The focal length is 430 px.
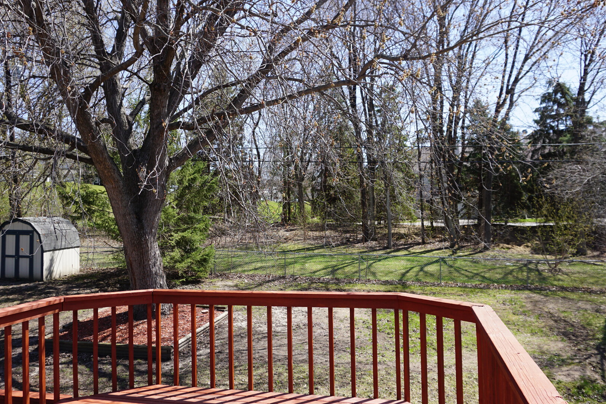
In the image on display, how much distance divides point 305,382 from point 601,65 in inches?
396

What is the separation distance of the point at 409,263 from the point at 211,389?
11.2 m

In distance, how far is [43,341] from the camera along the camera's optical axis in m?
3.01

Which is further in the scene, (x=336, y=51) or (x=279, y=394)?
(x=336, y=51)

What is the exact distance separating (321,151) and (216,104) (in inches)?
64.5

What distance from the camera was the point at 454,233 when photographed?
51.7 feet

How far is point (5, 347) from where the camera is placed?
271 cm

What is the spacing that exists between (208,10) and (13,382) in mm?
5202

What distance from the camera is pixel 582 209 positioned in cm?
1216

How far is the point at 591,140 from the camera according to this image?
15.8 metres

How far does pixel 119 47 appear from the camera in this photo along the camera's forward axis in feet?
22.4

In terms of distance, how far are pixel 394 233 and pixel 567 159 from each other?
7.19m

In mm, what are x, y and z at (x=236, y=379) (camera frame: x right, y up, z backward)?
(-863, -2294, -5585)

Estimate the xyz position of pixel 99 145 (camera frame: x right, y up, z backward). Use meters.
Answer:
(-2.95, 0.82, -6.09)

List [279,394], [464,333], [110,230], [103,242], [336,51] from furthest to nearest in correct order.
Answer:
[103,242], [110,230], [464,333], [336,51], [279,394]

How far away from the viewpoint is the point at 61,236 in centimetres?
1236

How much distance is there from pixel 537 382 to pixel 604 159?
12.6 meters

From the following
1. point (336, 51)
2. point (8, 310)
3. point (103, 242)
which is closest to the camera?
point (8, 310)

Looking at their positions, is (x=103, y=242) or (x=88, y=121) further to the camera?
(x=103, y=242)

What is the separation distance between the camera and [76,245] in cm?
1331

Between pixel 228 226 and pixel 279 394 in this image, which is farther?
pixel 228 226

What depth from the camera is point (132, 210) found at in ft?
22.0

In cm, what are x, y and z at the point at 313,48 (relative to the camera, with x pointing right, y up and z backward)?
(12, 177, -491)
